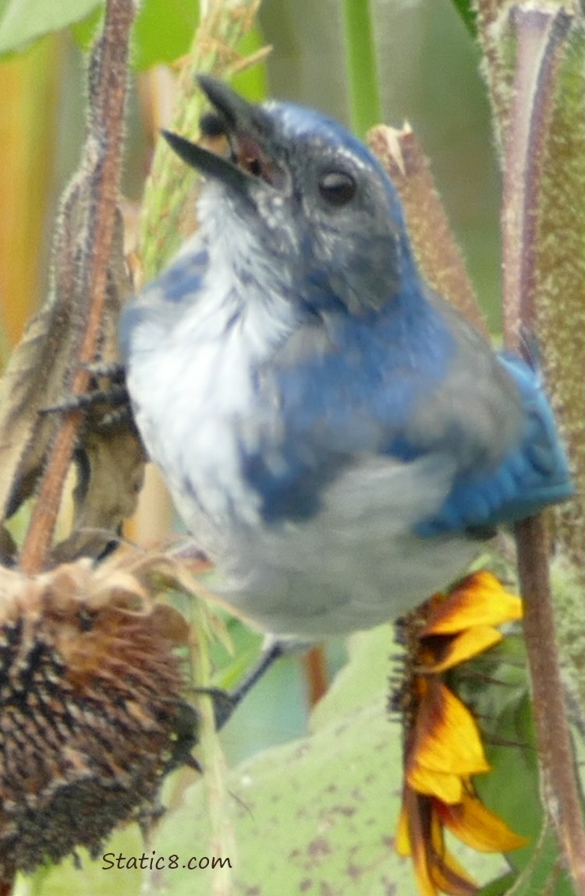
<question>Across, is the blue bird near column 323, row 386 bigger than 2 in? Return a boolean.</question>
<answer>true</answer>
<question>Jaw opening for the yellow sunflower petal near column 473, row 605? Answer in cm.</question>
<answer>1.0 cm</answer>
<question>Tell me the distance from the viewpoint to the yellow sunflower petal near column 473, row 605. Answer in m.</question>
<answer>0.469 m</answer>
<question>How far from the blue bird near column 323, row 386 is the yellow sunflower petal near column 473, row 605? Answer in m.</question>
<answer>0.054 m</answer>
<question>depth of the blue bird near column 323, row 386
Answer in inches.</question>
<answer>18.6 in</answer>
